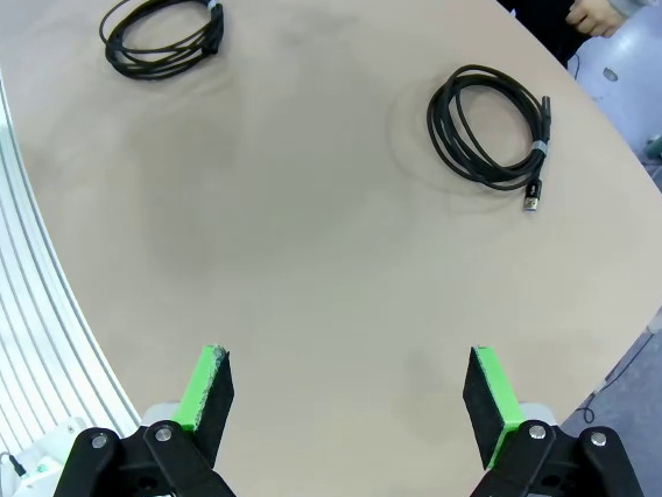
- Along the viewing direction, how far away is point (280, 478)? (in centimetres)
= 32.5
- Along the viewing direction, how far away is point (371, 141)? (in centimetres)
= 39.8
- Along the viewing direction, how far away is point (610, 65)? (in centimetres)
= 151.1
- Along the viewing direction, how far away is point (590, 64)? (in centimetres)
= 150.5
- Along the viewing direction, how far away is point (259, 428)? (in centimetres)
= 33.5
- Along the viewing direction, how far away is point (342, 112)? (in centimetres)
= 40.6
